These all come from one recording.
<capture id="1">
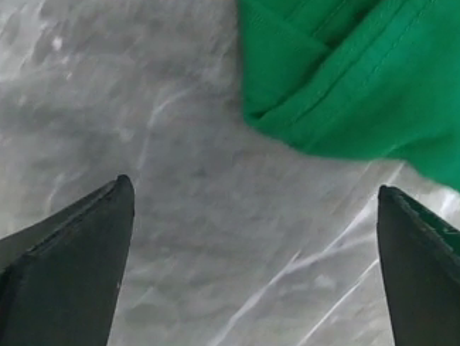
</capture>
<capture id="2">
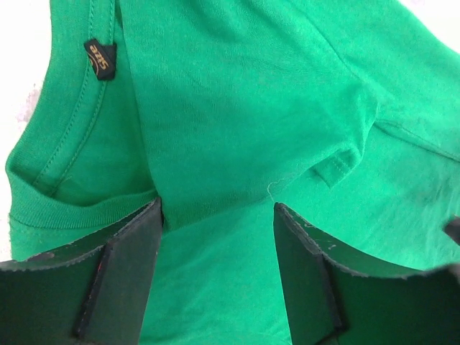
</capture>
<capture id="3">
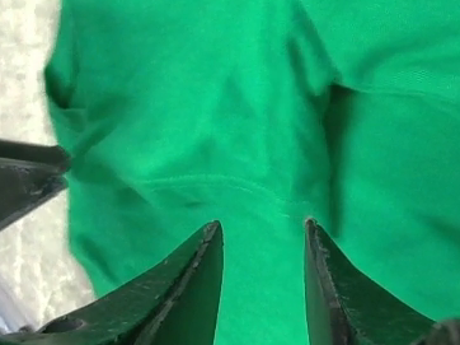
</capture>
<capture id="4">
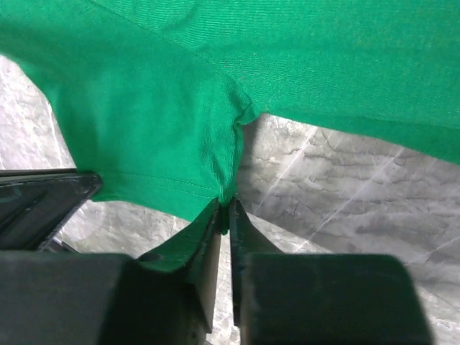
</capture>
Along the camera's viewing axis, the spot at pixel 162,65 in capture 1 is 152 millimeters out.
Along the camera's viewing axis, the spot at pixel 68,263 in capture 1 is 108 millimeters out.
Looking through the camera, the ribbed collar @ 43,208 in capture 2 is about 131 millimeters away.
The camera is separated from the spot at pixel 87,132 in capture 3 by 288 millimeters.
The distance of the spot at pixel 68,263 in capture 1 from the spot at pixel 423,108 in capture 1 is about 101 millimeters.
